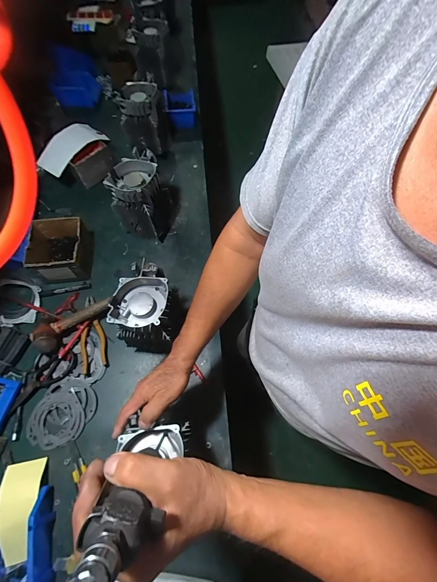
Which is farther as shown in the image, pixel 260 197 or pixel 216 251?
pixel 216 251

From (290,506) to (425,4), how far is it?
372mm

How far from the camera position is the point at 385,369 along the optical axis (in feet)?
0.60

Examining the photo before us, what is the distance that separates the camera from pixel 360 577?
222mm

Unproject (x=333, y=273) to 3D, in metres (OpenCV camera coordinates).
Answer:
(0.086, -0.013, 0.204)

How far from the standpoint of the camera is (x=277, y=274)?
0.27m

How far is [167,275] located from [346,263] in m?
0.67

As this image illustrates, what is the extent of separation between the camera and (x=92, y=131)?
3.243 feet

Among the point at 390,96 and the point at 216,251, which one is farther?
the point at 216,251

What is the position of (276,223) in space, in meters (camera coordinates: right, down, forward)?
(0.058, -0.068, 0.273)

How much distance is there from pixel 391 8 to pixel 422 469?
29.2 cm

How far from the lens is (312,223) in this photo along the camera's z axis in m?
0.22

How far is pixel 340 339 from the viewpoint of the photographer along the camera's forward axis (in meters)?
0.22

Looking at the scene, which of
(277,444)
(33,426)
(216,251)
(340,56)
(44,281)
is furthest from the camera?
(277,444)

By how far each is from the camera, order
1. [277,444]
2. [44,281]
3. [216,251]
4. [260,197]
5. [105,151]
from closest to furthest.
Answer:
[260,197] < [216,251] < [44,281] < [105,151] < [277,444]

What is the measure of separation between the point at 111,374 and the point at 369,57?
0.73 meters

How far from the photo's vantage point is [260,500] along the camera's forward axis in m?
0.25

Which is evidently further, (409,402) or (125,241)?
(125,241)

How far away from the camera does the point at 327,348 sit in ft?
0.77

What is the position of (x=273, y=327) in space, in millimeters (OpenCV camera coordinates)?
(70, 46, 343)

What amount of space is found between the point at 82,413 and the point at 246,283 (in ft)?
1.71

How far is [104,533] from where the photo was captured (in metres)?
0.17

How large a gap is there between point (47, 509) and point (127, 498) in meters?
0.51
